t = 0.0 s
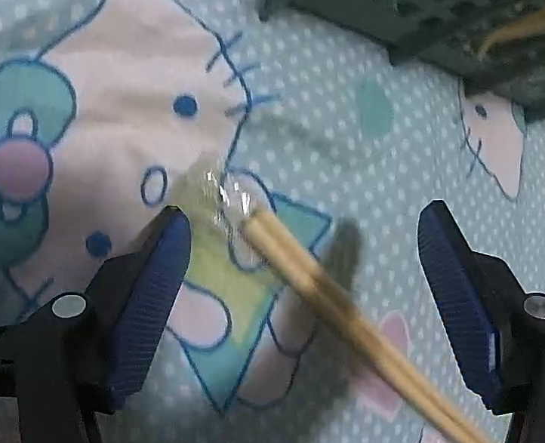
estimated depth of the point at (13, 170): 0.097 m
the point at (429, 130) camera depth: 0.171 m
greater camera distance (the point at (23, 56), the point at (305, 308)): the point at (305, 308)
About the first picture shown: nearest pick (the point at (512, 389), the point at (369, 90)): the point at (512, 389)
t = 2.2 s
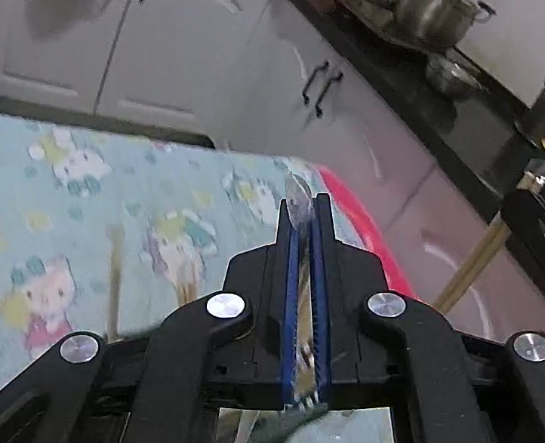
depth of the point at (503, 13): 1.208 m
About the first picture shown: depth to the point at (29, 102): 0.099 m
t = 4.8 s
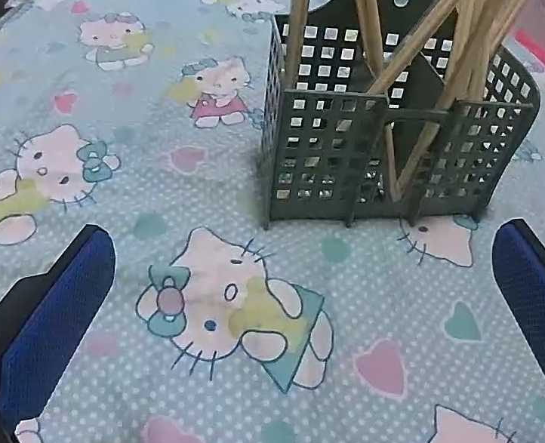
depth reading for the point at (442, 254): 0.315 m
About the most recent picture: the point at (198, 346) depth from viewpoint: 0.250 m
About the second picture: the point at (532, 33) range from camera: 1.129 m
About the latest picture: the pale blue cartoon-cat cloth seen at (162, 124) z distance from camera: 0.378 m
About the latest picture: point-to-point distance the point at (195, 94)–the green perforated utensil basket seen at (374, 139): 0.204 m
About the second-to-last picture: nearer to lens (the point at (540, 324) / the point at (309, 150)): the point at (540, 324)
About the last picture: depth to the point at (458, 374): 0.250 m
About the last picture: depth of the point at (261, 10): 0.575 m
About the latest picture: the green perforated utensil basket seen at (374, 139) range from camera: 0.274 m
